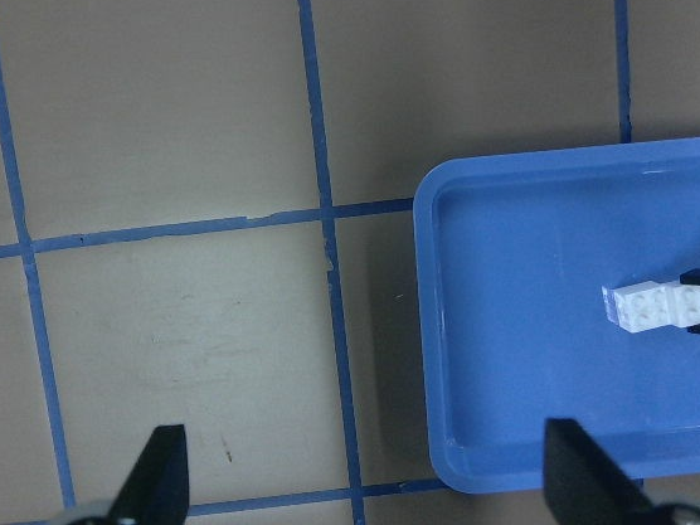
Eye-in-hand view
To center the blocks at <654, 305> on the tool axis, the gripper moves 24.9 centimeters right and 3.8 centimeters down.
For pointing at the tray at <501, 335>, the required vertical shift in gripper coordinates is down.
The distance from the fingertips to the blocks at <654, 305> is 38.8 centimeters.
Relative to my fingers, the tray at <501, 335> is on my right.
